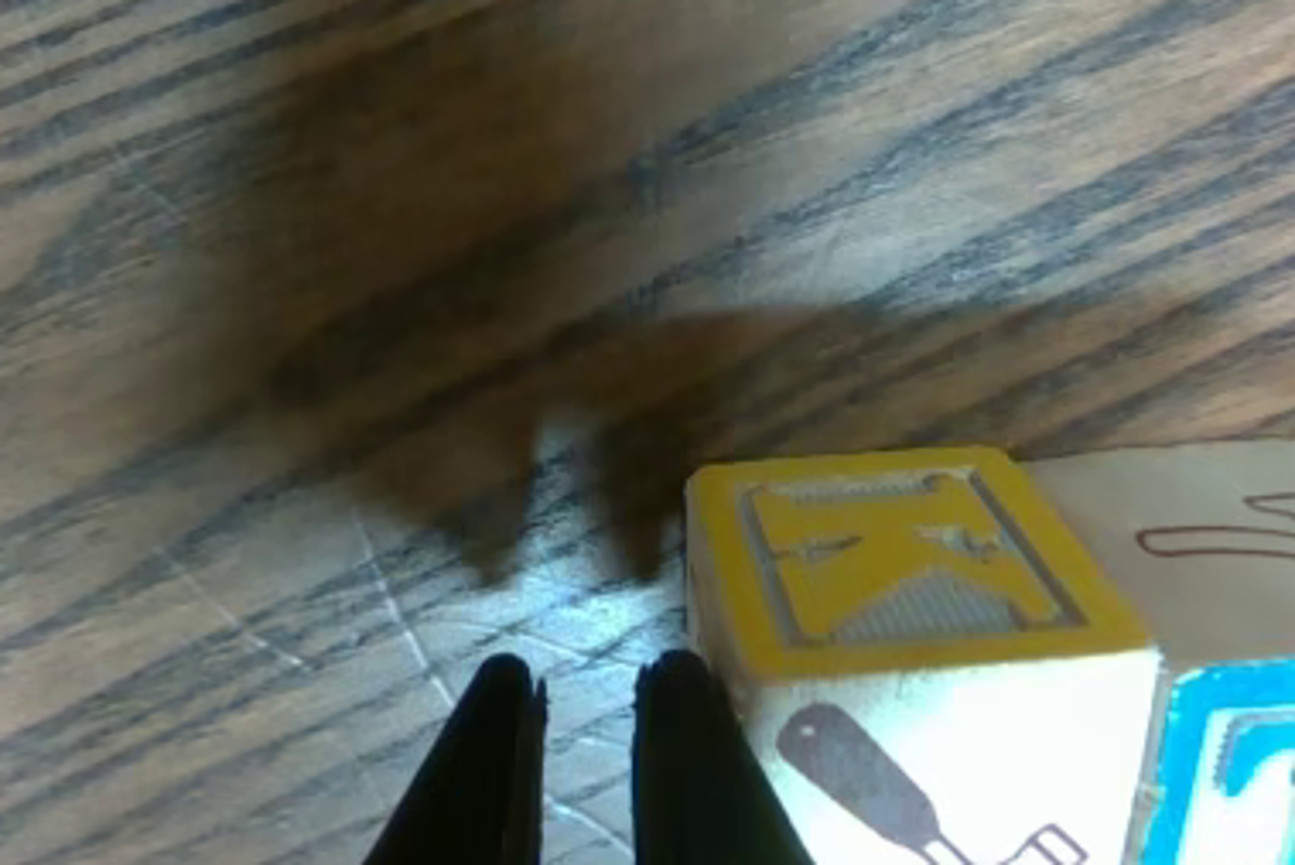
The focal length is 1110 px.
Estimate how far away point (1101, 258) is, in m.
0.097
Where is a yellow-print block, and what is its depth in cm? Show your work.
Location: (893, 559)
Edge pixels: (708, 575), (1076, 545)
Apparent size = √((1076 − 708)² + (575 − 545)²) = 369 px
True size ≈ 3.0 cm
Depth = focal length × true size ÷ apparent size = 1110 × 3.0 ÷ 369 = 9.0 cm
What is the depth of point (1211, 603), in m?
0.086
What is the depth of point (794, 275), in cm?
9.6
